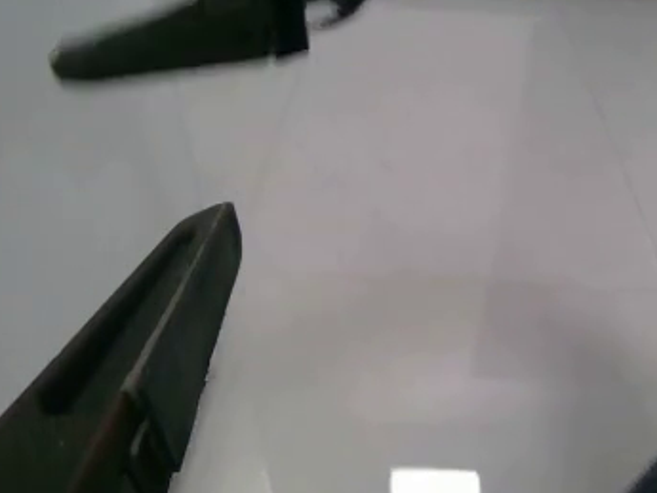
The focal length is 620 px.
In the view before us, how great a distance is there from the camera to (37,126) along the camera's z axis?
48.6 centimetres

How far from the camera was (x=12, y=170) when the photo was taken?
460 mm

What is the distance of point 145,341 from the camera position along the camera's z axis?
0.083 m

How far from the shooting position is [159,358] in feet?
0.271
